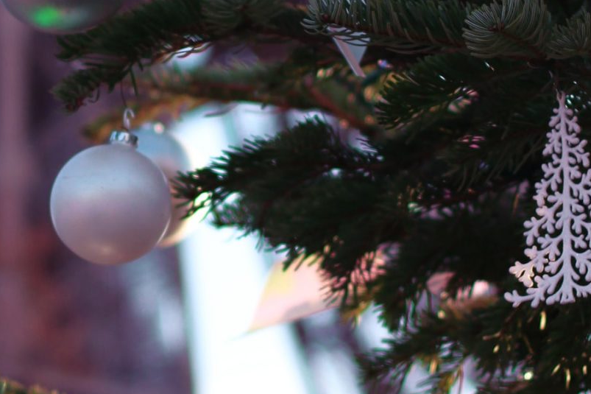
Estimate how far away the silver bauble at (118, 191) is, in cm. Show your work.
Edge pixels: (124, 134), (124, 263)
True size ≈ 9.3 cm
Apparent size = 263 − 134 = 129 px
Focal length ≈ 1740 px
Depth = focal length × true size ÷ apparent size = 1740 × 9.3 ÷ 129 = 125.4 cm
